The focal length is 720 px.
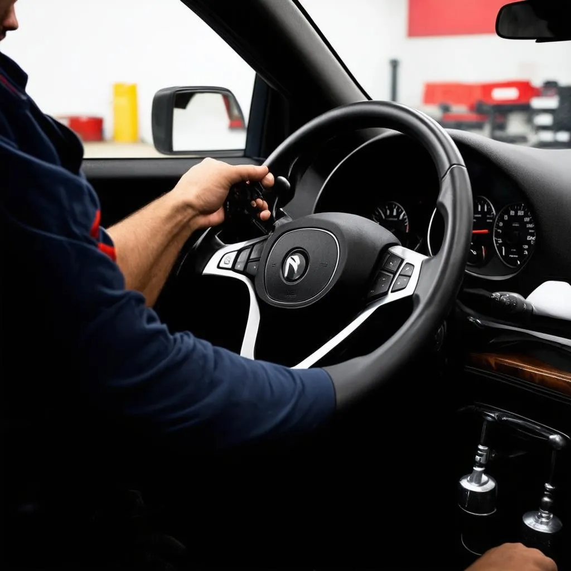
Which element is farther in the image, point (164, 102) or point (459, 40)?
point (459, 40)

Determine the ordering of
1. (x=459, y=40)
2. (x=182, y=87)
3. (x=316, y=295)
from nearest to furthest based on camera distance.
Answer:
(x=316, y=295), (x=182, y=87), (x=459, y=40)

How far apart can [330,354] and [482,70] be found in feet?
54.0

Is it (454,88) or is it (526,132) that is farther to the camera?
(454,88)

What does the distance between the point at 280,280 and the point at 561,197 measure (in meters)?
0.63

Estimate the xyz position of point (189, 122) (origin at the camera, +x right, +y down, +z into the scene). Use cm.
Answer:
(-29, -49, 219)

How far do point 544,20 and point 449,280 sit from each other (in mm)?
767

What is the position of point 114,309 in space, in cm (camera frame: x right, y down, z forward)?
(-17, 2, 73)

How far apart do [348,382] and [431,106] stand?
14.6 m

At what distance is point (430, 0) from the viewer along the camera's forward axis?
14.7 metres

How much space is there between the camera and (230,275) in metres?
1.33

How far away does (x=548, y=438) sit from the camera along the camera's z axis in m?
1.33

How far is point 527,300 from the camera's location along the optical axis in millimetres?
1399

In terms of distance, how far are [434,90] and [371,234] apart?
49.1 feet

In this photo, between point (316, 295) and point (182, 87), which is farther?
point (182, 87)

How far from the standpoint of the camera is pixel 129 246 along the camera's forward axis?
125 cm

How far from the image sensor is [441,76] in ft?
50.9

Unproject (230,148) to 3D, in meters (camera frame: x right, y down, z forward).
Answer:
(-0.18, -0.44, 2.31)

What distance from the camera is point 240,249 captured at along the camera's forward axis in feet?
4.40

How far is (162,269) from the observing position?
1.32 m

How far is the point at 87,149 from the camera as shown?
2.05m

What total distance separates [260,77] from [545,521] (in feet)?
4.43

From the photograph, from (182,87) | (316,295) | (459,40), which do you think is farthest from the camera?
(459,40)
